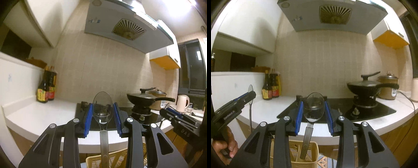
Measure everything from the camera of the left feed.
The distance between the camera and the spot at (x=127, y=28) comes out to 59.1 cm.
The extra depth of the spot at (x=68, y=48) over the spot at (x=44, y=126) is 48.2 cm.
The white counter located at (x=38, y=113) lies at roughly 28.6 cm from the camera.
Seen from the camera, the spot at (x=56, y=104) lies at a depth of 51.6 cm.
